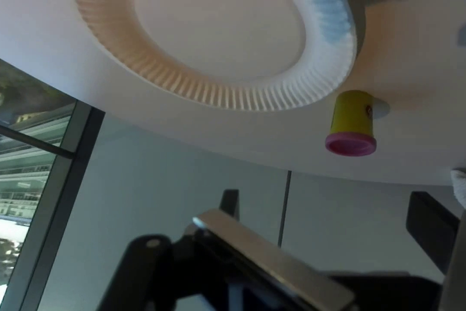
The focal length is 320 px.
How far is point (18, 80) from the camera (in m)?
1.683
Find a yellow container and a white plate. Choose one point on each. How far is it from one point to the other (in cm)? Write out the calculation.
Yellow container: pixel (351, 141), depth: about 30.5 cm
White plate: pixel (253, 55), depth: about 29.1 cm
Offset across the image: about 12.3 cm
Depth offset = 30.5 - 29.1 = 1.4 cm
Straight-line distance = sqrt(offset across the image^2 + depth offset^2) = sqrt(12.3^2 + 1.4^2) = 12.4 cm
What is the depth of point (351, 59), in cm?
24.2
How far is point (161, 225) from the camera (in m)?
1.035
